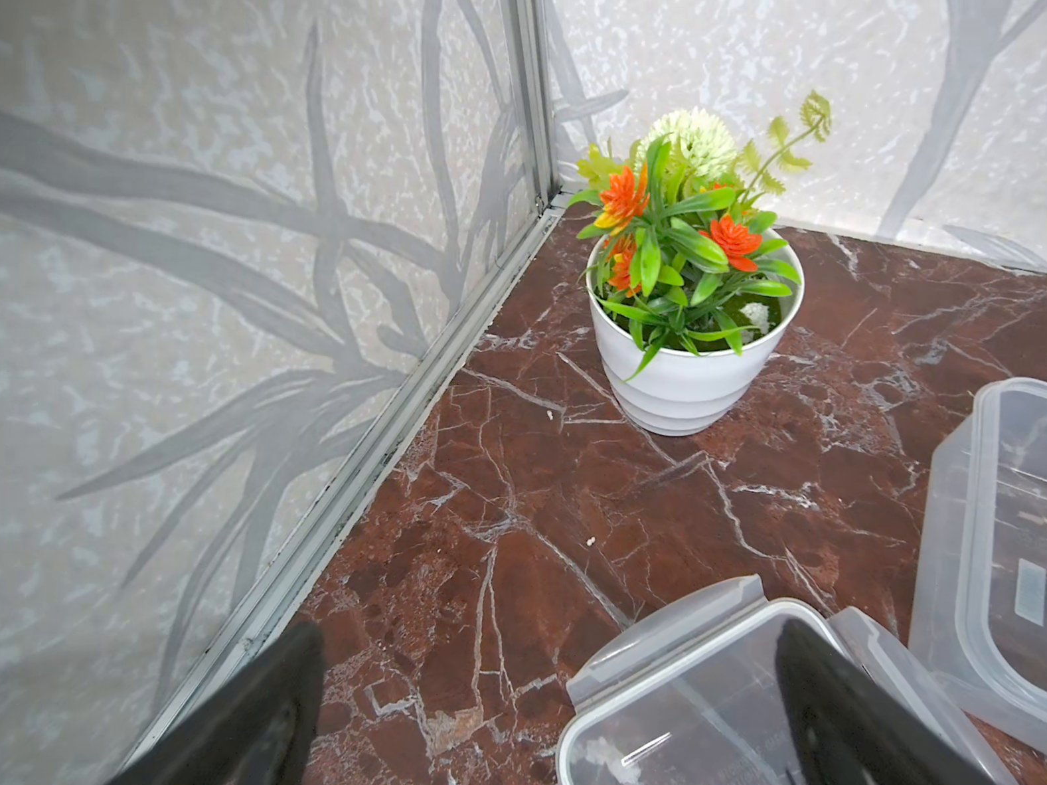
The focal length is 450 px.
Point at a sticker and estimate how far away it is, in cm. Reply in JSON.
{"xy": [1032, 576], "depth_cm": 26.9}
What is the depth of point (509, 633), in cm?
28.1
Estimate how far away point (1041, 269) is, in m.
0.399
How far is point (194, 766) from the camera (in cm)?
6.3
